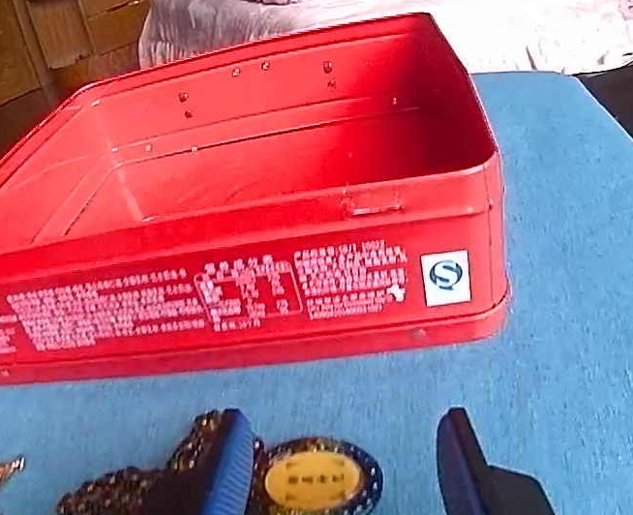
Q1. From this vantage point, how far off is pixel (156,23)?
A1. About 209.1 centimeters

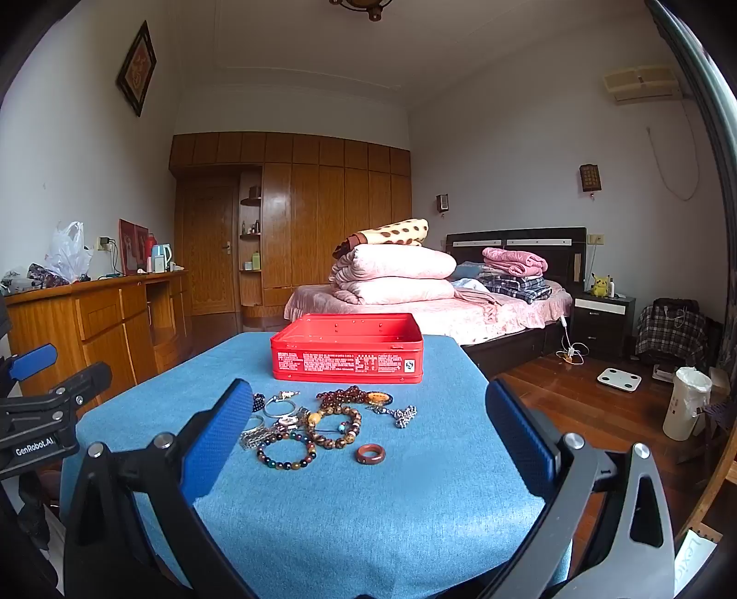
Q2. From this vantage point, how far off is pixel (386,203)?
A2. About 413.6 centimeters

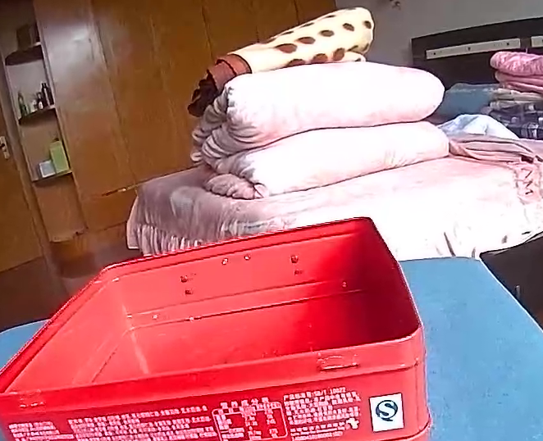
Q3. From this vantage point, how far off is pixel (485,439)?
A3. About 22.7 centimeters

